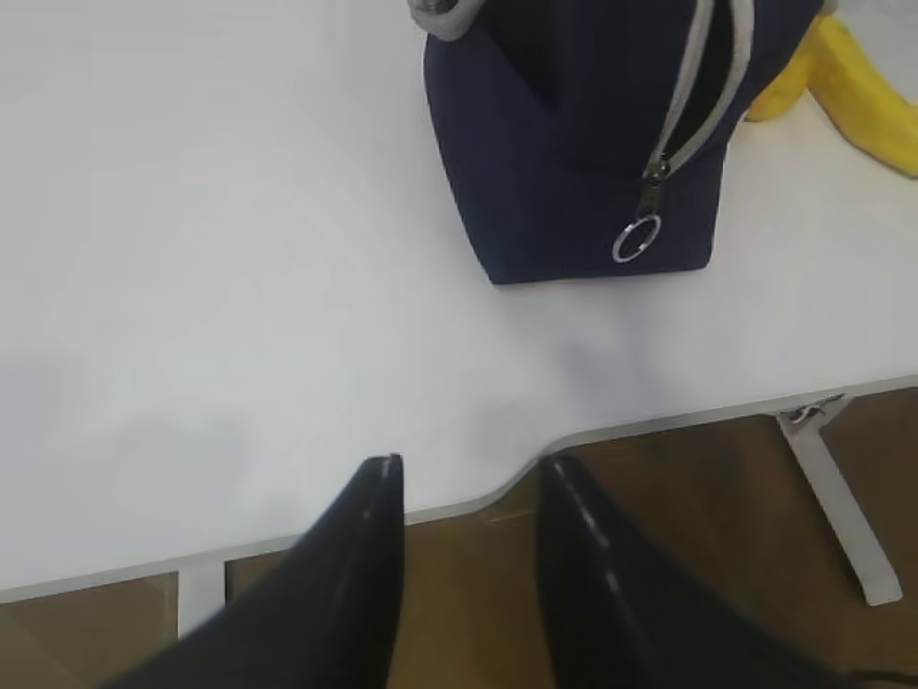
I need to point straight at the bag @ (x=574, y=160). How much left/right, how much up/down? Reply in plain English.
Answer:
Jog 4.9 cm to the right and 2.6 cm up.
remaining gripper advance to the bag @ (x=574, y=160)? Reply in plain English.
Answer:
The bag @ (x=574, y=160) is 22.5 cm ahead.
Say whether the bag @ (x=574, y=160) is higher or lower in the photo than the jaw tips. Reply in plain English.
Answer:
The bag @ (x=574, y=160) is higher in the photo.
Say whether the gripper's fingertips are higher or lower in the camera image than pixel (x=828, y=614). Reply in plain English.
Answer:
The gripper's fingertips are higher in the camera image.
